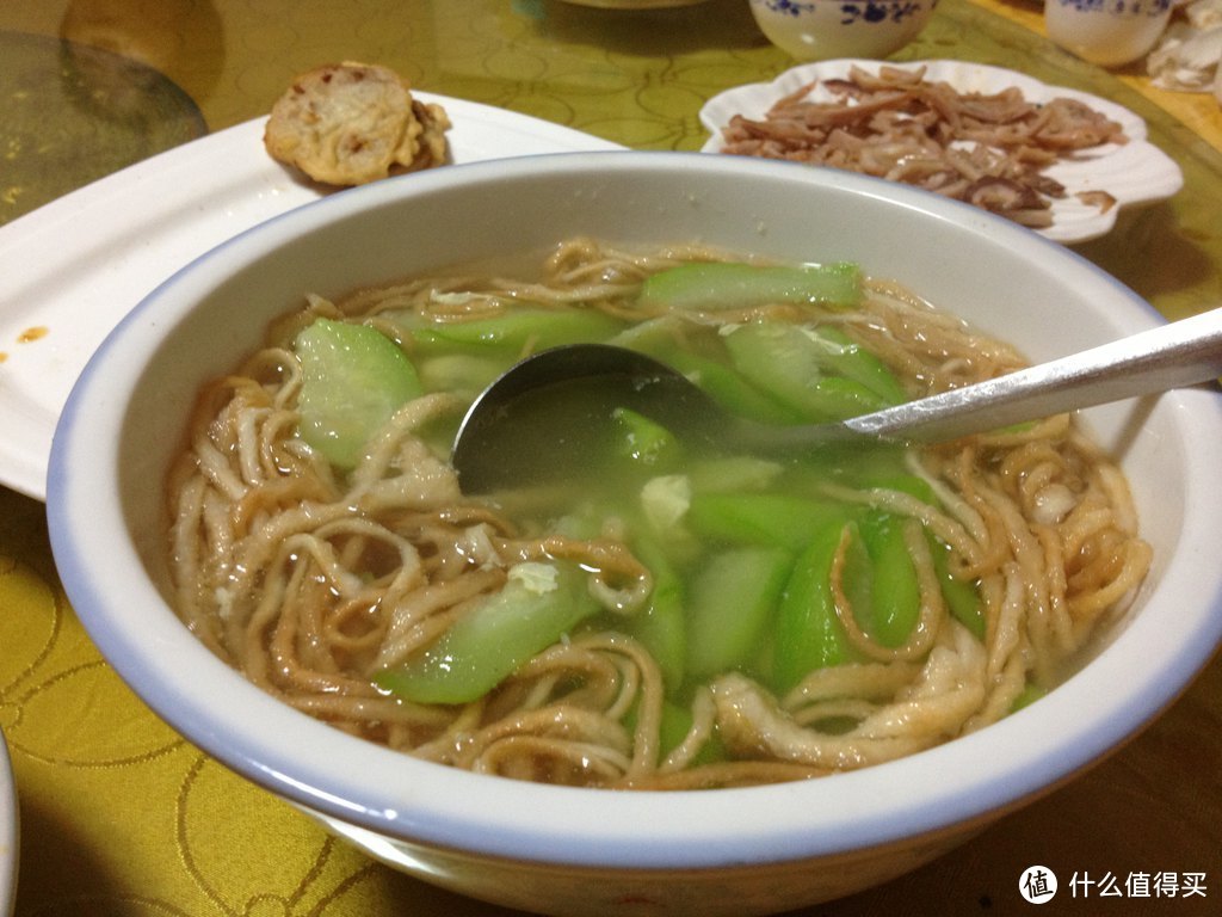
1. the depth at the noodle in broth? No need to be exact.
11 in
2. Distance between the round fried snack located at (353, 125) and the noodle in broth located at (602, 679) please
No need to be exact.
11 in
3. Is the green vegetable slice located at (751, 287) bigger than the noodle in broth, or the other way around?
the noodle in broth
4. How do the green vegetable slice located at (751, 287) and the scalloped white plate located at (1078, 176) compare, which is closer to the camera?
the green vegetable slice
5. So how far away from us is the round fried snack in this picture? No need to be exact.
19 in
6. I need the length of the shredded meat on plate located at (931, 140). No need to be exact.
6 in
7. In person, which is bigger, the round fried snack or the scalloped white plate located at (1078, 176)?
the scalloped white plate
